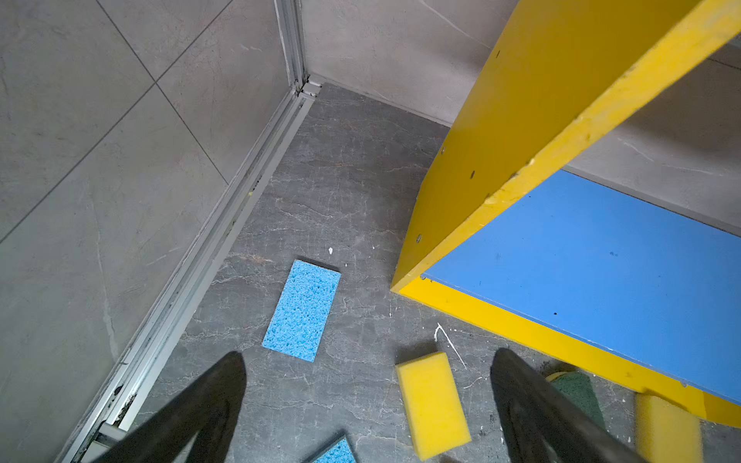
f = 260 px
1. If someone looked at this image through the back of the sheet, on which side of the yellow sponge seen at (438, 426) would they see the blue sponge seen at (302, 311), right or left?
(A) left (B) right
B
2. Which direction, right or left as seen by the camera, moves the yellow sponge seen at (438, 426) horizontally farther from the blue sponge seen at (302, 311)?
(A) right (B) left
A
